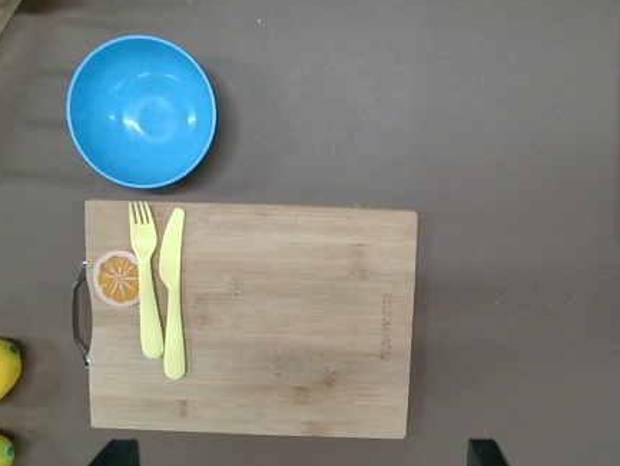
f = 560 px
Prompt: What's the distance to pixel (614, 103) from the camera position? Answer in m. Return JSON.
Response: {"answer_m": 0.535}

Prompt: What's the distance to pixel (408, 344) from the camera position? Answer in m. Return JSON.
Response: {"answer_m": 0.558}

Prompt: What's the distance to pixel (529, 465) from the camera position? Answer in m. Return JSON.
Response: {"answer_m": 0.580}

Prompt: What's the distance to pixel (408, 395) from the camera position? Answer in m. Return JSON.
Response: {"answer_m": 0.577}

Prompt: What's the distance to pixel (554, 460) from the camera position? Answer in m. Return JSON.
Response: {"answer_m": 0.577}

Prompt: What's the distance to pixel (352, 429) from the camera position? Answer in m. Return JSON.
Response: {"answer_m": 0.570}

